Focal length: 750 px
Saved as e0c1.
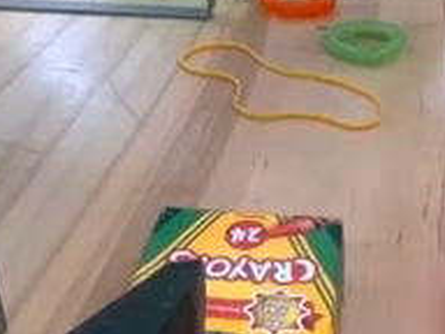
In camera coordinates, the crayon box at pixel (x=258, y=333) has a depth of 244 millimeters.
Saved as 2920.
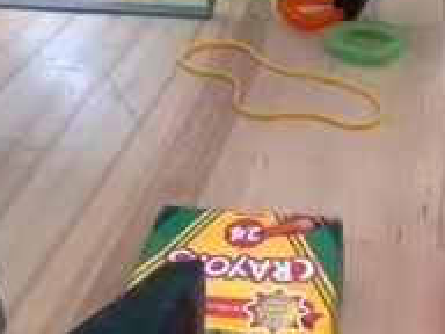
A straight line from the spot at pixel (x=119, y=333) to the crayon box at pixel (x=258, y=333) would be 167 millimeters long.
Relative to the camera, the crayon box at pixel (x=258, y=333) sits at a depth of 243 millimeters.
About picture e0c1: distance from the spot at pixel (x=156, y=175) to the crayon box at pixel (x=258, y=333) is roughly 143 millimeters
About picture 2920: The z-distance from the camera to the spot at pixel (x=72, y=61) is 482 millimeters.
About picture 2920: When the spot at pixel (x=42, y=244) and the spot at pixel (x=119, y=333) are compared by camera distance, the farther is the spot at pixel (x=42, y=244).
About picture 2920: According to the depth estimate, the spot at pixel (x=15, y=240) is 335 millimeters from the camera.
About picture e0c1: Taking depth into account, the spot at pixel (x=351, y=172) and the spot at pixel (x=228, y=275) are 116 millimeters apart.
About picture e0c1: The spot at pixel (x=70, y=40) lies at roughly 509 millimeters from the camera.
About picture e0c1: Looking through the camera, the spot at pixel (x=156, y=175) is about 371 millimeters away.
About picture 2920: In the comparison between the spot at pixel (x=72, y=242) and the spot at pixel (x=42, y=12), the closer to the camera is the spot at pixel (x=72, y=242).
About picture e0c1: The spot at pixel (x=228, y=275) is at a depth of 268 millimeters.
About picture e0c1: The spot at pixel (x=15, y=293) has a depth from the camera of 308 millimeters.
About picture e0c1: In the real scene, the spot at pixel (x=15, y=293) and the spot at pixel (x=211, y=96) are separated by 175 millimeters, point to point.
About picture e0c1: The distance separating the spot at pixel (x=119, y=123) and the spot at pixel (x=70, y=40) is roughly 121 millimeters.
